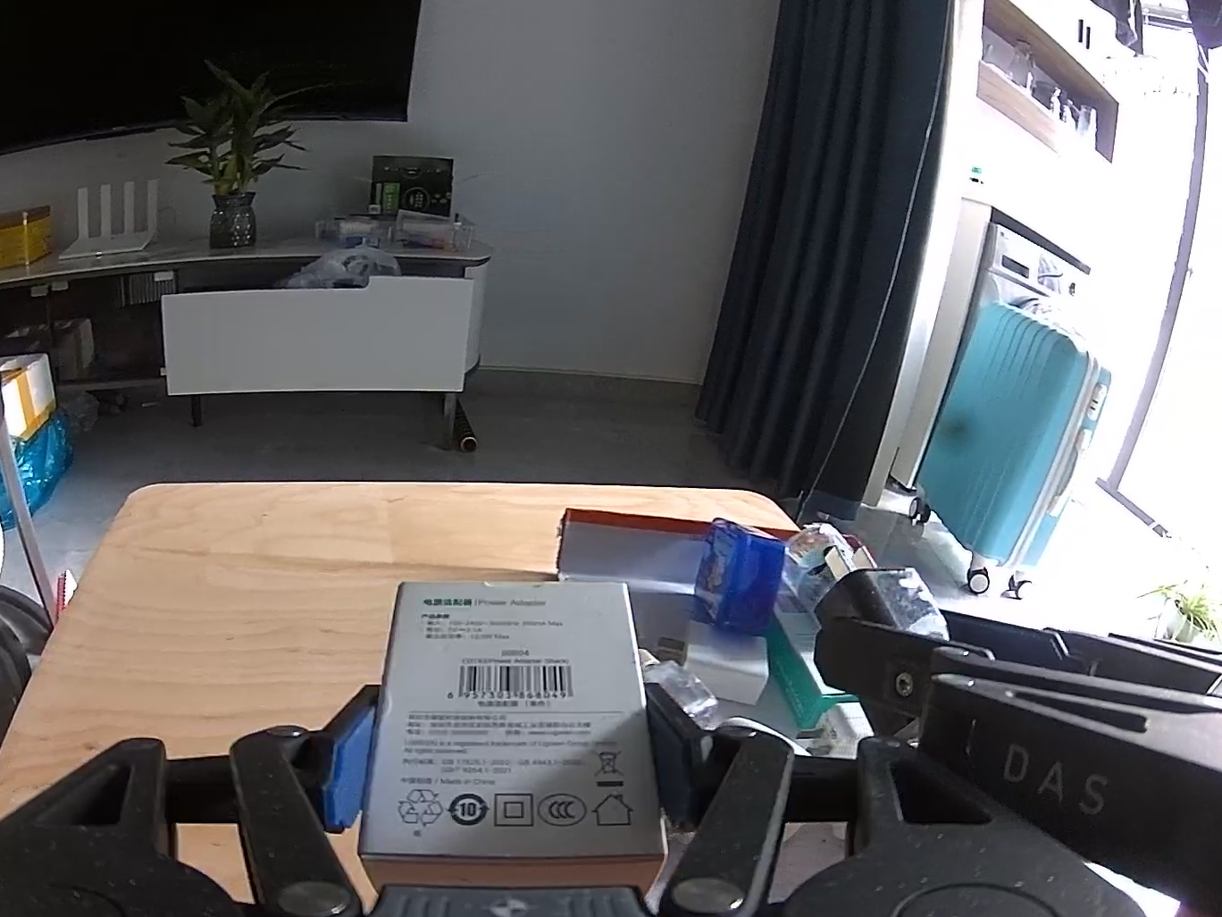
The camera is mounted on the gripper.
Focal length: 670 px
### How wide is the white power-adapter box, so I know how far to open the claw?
2.1 in or so.

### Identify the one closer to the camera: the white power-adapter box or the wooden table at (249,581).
I'd say the white power-adapter box.

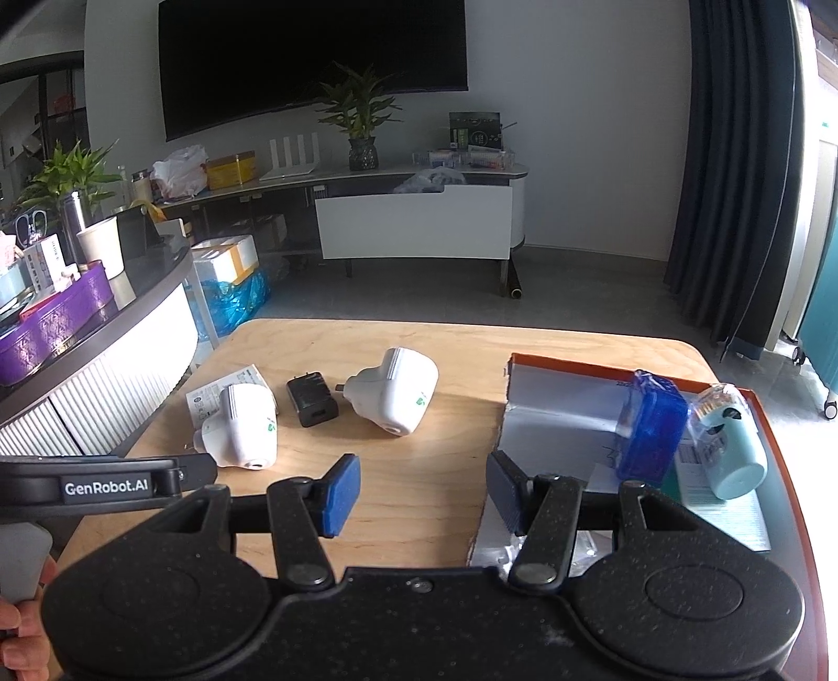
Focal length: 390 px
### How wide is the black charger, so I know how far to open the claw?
1.3 in or so.

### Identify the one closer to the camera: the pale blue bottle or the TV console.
I'd say the pale blue bottle.

